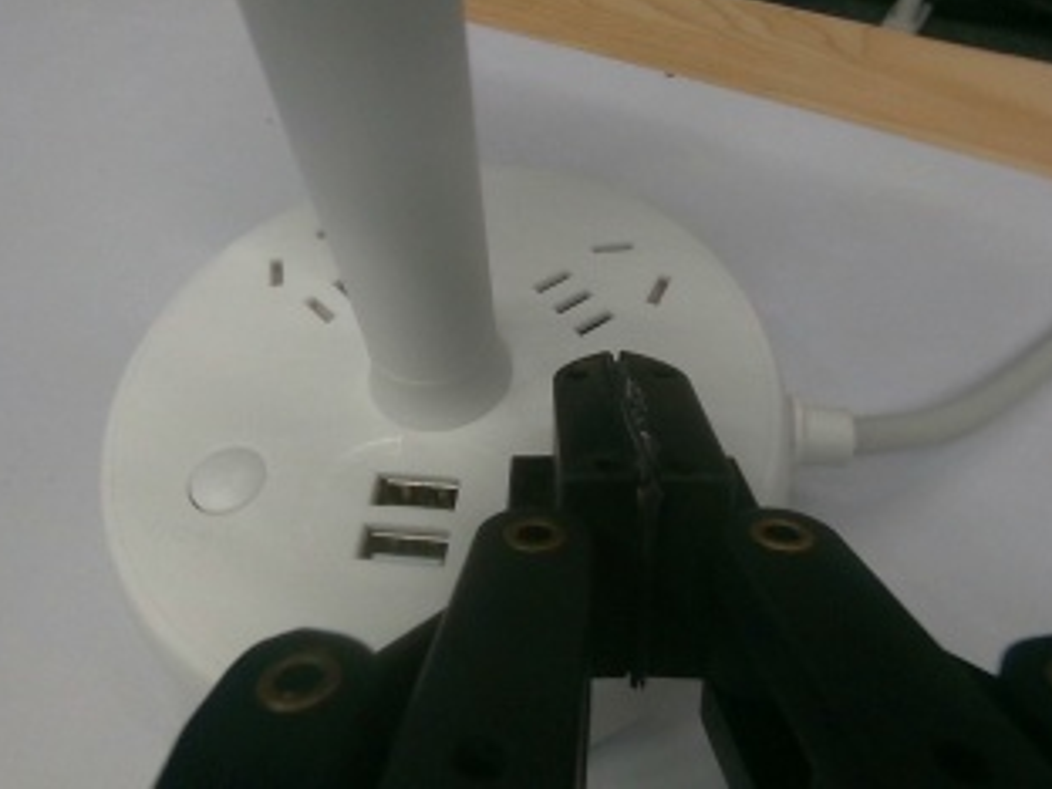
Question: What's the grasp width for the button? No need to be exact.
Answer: approx. 12 millimetres

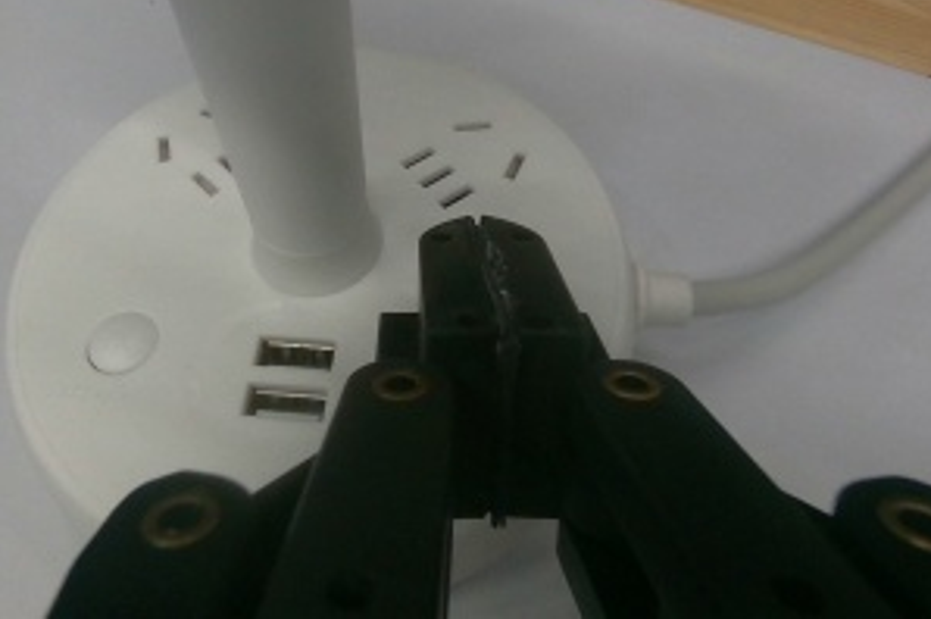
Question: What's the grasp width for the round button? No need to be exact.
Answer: approx. 12 millimetres

